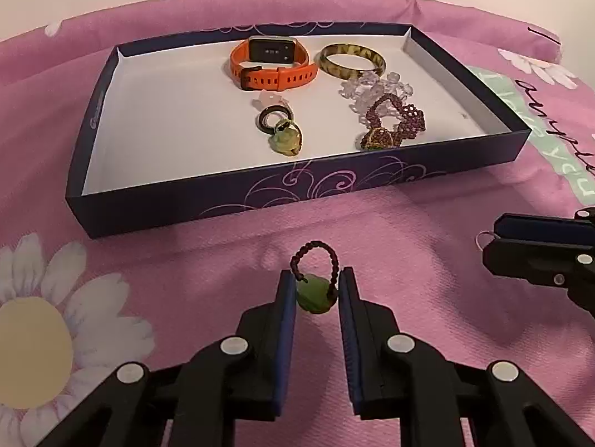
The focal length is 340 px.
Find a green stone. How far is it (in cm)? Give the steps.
Position in the image: (312, 291)
Edge pixels: (316, 276), (316, 314)
Span in pixels = 314 − 276 = 38 px
Actual span ≈ 1.4 cm
Depth = focal length × actual span / span in pixels = 340 × 1.4 / 38 = 12.5 cm
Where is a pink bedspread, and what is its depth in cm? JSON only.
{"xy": [170, 284], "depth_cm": 14.4}
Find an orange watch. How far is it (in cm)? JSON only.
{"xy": [269, 50], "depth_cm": 27.8}
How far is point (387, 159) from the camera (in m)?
0.18
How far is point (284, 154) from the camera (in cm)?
20.9
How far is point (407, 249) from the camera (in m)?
0.17
